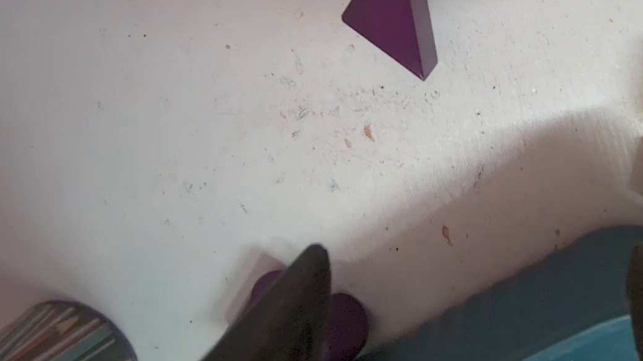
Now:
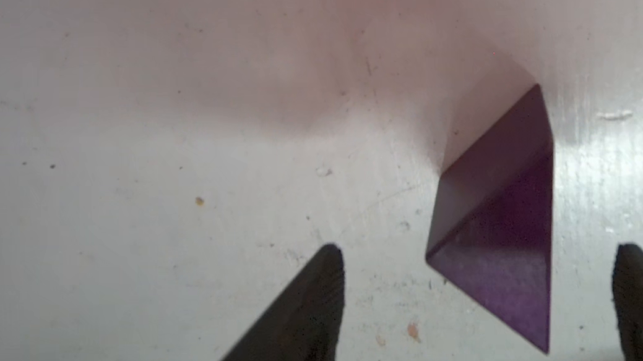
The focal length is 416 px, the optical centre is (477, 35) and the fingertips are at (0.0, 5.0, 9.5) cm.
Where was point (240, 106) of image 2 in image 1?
out of view
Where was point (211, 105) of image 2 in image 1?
out of view
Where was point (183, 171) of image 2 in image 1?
[217, 27]
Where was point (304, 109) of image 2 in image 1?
out of view
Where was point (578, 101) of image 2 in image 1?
out of view
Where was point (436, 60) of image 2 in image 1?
out of view
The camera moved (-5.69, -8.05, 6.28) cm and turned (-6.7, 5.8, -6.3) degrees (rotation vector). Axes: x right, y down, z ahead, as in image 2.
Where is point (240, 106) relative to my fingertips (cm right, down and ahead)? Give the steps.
Same point in image 1: out of view, so can't triangulate
Depth ~ 11.8 cm
Right of the camera = (x - centre x) * depth / focal length = (240 - 477) * 11.8 / 416 = -6.7 cm
Down from the camera = (y - centre y) * depth / focal length = (106 - 35) * 11.8 / 416 = 2.0 cm
From the fingertips = (right, down, depth) - fingertips = (-6.7, 2.0, 11.8) - (0.0, 5.0, 9.5) = (-6.7, -3.0, 2.3) cm
Would closing now pinch that exact spot? no
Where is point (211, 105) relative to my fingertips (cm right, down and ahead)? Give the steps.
Same point in image 1: out of view, so can't triangulate
Depth ~ 11.8 cm
Right of the camera = (x - centre x) * depth / focal length = (211 - 477) * 11.8 / 416 = -7.5 cm
Down from the camera = (y - centre y) * depth / focal length = (105 - 35) * 11.8 / 416 = 2.0 cm
From the fingertips = (right, down, depth) - fingertips = (-7.5, 2.0, 11.8) - (0.0, 5.0, 9.5) = (-7.5, -3.0, 2.3) cm
Would closing now pinch that exact spot? no
